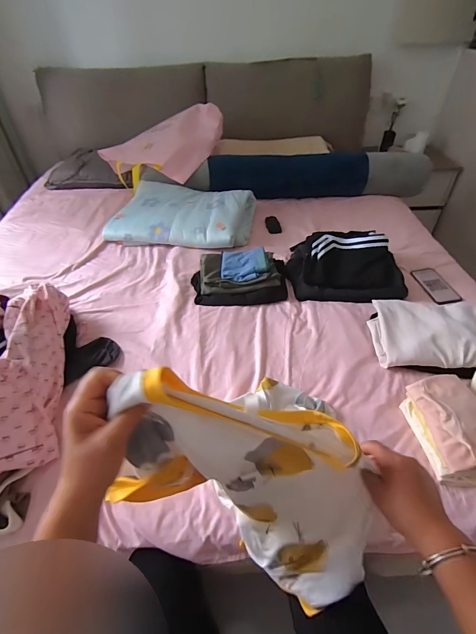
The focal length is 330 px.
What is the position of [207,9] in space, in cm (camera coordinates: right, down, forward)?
(-18.2, -185.4, 197.4)

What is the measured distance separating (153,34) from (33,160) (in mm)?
1061

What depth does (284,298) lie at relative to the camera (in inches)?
38.43

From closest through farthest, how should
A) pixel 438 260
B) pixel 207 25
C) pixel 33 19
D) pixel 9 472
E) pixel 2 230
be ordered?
pixel 9 472 < pixel 438 260 < pixel 2 230 < pixel 33 19 < pixel 207 25

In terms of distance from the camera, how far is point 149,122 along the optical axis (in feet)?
7.518

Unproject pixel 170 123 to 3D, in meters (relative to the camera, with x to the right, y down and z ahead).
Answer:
(-0.316, -0.910, 1.538)

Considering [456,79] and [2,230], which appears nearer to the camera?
[2,230]

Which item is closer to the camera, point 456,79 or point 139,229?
point 139,229

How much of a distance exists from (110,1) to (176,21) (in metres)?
0.379

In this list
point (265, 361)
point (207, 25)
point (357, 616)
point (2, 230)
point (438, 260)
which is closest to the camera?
point (357, 616)

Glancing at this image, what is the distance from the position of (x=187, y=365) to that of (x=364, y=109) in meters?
1.799

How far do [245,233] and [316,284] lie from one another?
37.0 centimetres

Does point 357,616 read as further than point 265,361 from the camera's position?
No

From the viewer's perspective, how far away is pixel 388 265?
95.4 centimetres

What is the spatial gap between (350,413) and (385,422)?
0.074 m

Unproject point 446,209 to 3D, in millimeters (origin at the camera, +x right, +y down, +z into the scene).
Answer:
(1299, -670, 2036)

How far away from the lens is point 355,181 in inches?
56.69

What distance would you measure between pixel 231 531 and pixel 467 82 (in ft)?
7.519

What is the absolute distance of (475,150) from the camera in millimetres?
1762

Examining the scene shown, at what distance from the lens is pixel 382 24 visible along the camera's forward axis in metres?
1.835

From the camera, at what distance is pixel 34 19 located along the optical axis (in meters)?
1.723

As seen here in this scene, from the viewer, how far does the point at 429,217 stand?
2.117m

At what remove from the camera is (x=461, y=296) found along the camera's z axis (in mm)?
952
